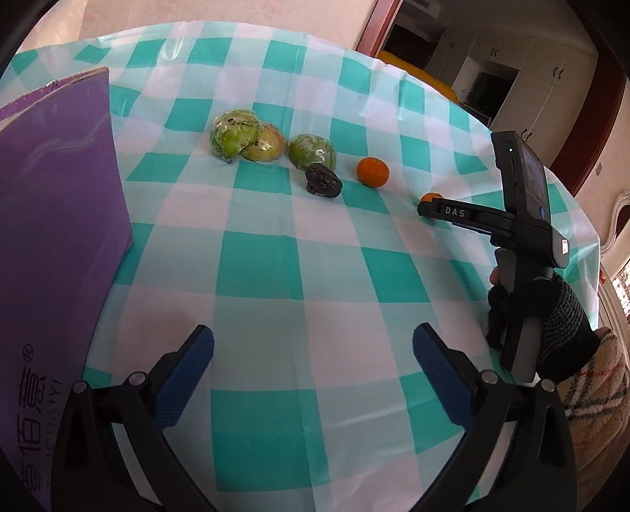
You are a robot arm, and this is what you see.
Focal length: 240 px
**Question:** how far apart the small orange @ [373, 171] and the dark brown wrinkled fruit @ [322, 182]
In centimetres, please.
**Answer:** 8.6

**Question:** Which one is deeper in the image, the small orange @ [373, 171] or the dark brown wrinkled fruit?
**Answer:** small orange

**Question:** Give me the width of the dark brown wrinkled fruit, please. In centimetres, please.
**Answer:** 3.7

